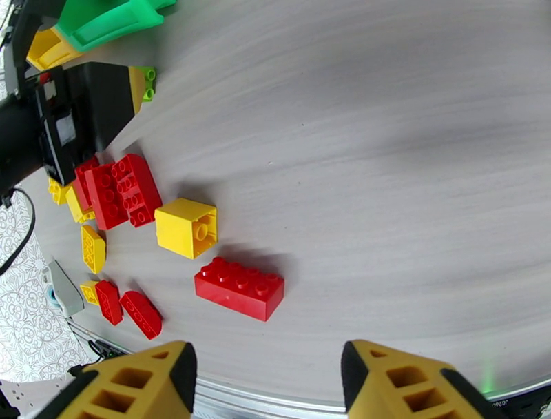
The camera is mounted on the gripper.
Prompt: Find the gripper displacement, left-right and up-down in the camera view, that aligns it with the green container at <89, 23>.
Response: left: 6.3 in / up: 6.1 in

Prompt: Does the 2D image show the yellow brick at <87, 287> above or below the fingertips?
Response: above

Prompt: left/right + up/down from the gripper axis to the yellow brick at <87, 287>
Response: left: 11.1 in / down: 7.1 in

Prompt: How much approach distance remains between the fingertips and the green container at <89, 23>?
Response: 6.4 in

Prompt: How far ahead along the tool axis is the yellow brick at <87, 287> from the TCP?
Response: 8.2 in

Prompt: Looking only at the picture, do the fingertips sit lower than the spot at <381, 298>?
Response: yes

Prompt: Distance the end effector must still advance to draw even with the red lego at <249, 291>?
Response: 3.8 in

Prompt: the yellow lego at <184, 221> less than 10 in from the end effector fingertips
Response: yes

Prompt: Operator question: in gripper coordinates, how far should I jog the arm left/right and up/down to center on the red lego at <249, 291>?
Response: left: 0.7 in / down: 2.2 in

